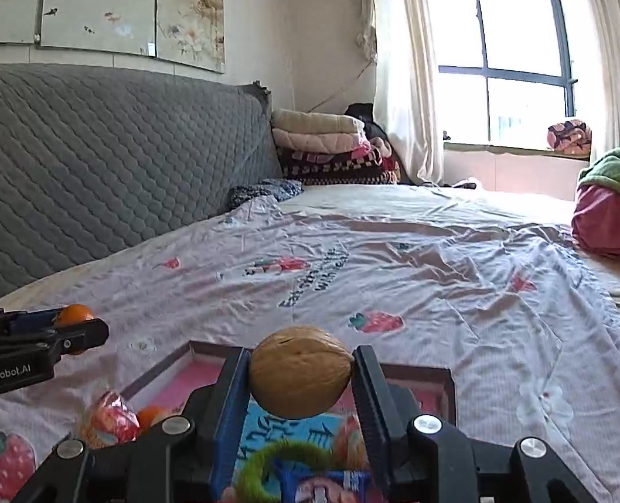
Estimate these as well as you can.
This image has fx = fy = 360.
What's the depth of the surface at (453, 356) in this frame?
39.3 cm
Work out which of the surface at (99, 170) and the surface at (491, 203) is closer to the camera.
The surface at (99, 170)
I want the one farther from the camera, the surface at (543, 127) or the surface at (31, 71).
The surface at (543, 127)
